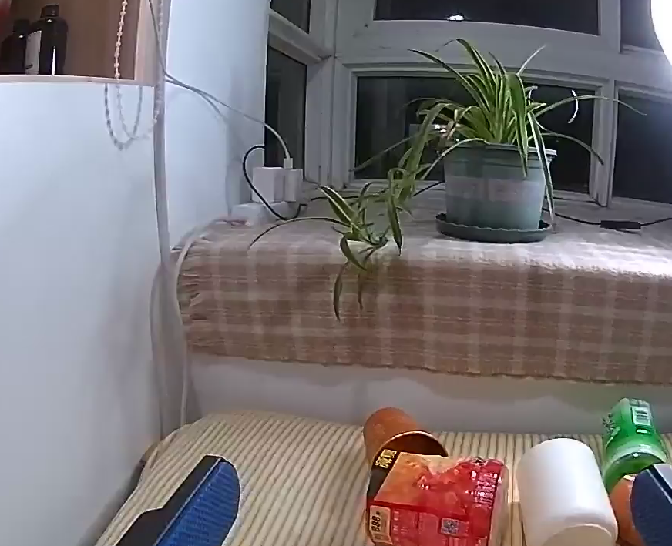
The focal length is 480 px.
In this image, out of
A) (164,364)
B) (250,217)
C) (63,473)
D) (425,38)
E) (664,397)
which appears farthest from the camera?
(425,38)

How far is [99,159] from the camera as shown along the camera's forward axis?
42.8cm

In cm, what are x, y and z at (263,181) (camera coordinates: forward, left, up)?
(70.3, 11.2, 13.8)

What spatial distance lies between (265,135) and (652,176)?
0.96m

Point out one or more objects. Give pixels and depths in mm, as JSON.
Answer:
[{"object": "potted plant", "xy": [495, 186], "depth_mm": 526}, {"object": "white cup", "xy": [564, 514], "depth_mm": 266}]

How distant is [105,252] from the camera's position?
1.481ft

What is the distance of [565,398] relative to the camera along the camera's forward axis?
0.47 meters

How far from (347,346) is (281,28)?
637mm

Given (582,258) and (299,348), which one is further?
(299,348)

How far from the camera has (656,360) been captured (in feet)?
1.40

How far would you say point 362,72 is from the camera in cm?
115.5

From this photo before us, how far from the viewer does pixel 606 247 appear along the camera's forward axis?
1.671ft

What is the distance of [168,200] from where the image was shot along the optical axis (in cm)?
54.2

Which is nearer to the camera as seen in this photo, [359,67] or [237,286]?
[237,286]

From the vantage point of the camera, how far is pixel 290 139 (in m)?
1.13

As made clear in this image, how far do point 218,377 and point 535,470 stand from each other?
1.284ft

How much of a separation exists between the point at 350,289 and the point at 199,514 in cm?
41.2

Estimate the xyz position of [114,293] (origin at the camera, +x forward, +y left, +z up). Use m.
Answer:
(0.467, 0.237, -0.015)
